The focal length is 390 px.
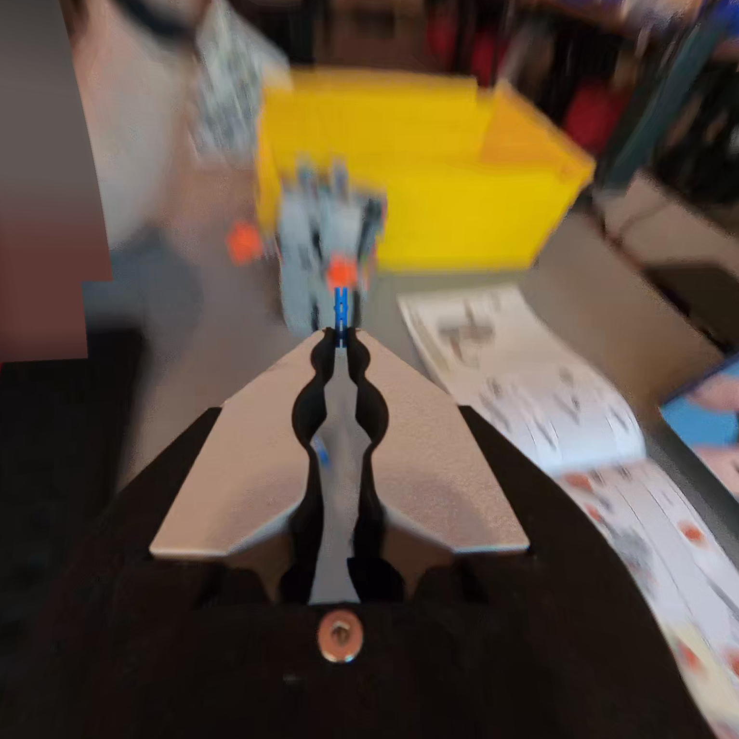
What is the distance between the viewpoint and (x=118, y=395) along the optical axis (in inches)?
9.85

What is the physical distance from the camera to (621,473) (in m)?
0.27

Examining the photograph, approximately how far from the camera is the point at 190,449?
82 mm

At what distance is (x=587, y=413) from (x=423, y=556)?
259mm

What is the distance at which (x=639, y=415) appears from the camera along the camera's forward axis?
31.4 centimetres

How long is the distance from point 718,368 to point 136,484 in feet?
1.08

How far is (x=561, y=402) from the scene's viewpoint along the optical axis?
0.944 ft

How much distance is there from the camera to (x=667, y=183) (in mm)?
2043

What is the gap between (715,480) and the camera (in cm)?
28.3

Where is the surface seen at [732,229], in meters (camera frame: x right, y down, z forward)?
(1.890, -0.735, 2.158)

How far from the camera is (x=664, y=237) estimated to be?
0.51m

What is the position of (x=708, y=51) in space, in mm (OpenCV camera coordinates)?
(375, -355, 455)

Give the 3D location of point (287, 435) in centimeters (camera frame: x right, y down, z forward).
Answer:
(-1.9, 1.5, 8.6)

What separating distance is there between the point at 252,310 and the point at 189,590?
12.00 inches

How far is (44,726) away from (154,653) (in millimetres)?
12

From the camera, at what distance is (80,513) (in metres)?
0.20

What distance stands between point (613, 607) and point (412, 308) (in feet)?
1.03

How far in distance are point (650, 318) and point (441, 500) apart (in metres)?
0.42
